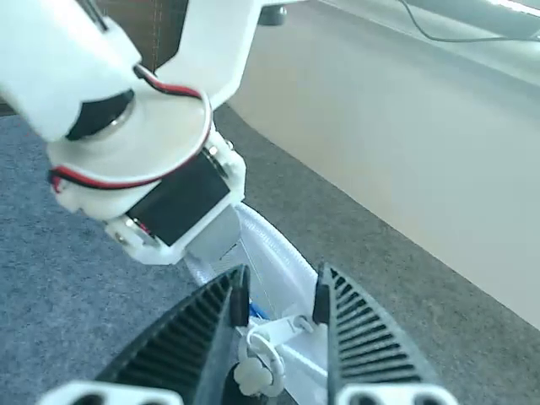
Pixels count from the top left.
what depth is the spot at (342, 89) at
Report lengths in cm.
The spot at (342, 89) sits about 57.2 cm away.
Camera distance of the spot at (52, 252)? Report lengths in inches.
14.9 in from the camera.
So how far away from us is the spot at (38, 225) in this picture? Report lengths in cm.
It's about 40.4 cm away.
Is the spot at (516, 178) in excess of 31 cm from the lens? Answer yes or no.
Yes.
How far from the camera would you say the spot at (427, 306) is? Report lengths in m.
The depth is 0.437 m.
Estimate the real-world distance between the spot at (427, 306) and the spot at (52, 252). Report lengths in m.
Approximately 0.405 m.
